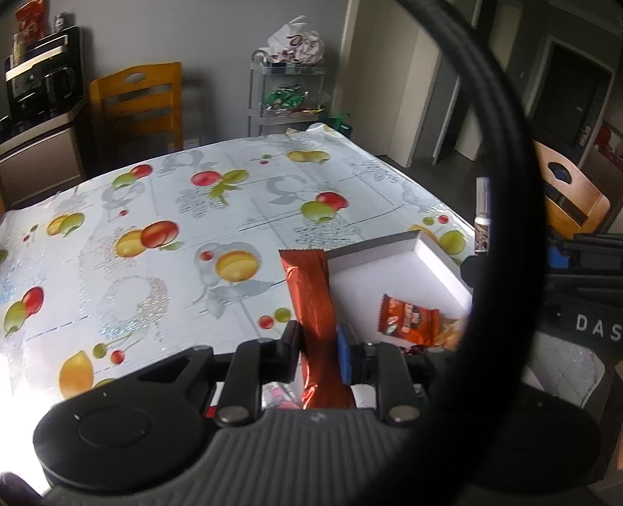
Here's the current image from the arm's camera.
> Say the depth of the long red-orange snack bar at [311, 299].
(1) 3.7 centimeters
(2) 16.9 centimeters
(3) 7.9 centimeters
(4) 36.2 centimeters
(2)
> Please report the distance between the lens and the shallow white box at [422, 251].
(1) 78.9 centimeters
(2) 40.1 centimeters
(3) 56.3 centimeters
(2)
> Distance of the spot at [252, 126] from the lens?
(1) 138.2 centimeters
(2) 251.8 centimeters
(1)
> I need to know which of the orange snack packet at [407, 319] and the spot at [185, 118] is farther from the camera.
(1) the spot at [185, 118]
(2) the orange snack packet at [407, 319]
(1)
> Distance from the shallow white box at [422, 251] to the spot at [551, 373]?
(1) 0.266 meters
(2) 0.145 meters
(1)
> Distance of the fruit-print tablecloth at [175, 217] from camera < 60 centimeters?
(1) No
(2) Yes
(2)
